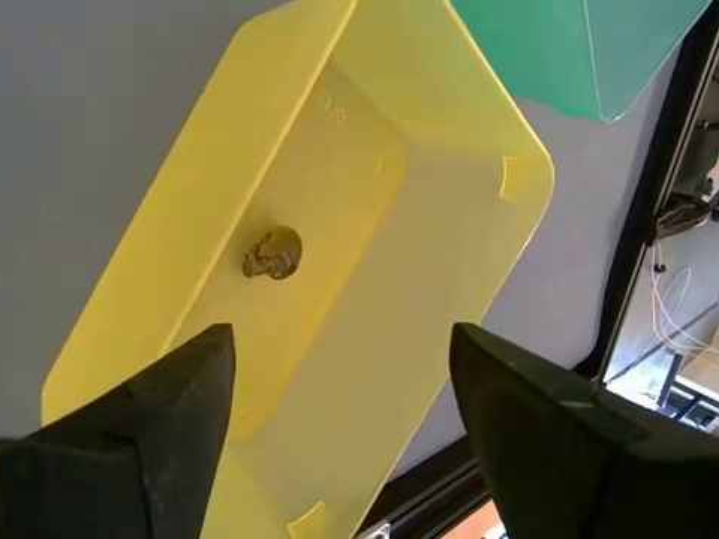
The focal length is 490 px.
1. Move the jaws to point at the pale yellow bin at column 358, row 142: how far each way?
(1) right 1.5 cm, then up 3.3 cm
(2) right 1.5 cm, then down 3.3 cm
1
2. how far till the fingertips are even with the pale yellow bin
(1) 2.9 cm
(2) 5.9 cm
(3) 12.0 cm
3
